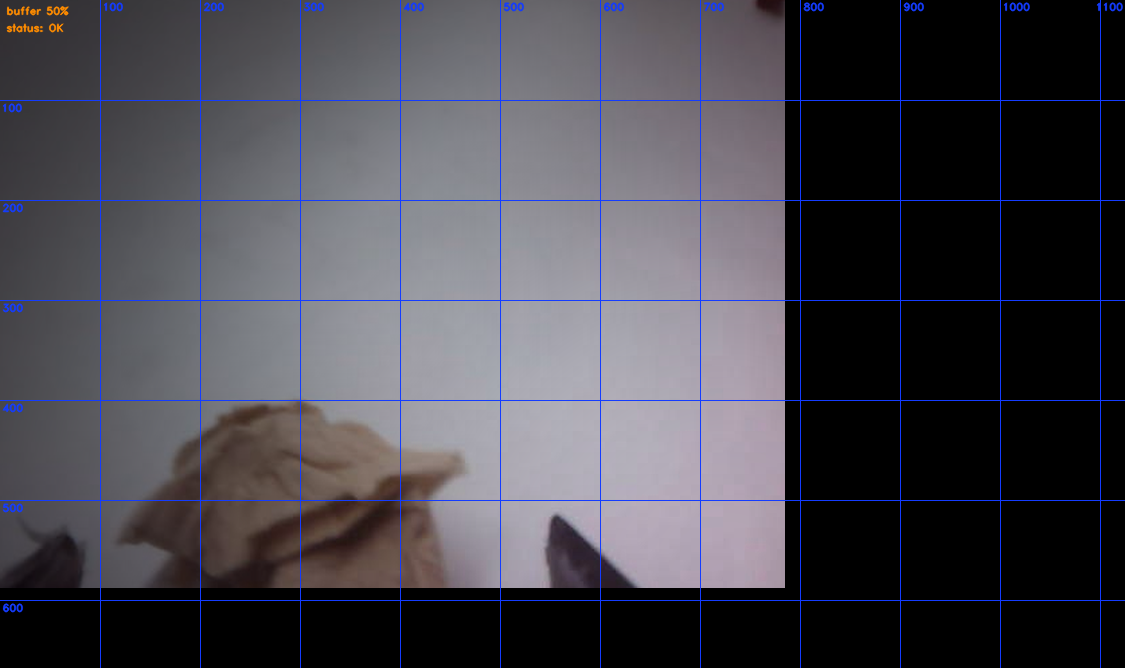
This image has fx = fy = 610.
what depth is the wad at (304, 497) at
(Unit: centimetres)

12.2 cm, roughly.

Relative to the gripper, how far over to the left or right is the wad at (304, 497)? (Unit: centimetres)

About 0.4 cm left, I think.

